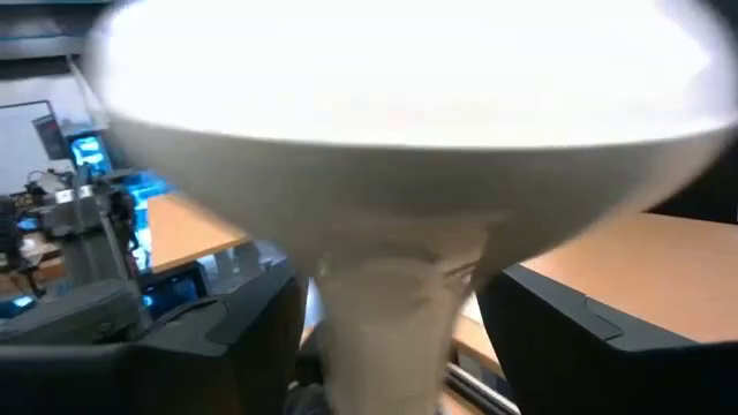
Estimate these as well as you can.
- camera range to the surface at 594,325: 0.062 metres.
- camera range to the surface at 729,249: 0.846 metres.
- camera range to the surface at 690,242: 0.908 metres.
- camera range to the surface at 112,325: 0.189 metres.
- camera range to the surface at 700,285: 0.742 metres.
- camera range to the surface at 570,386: 0.065 metres.
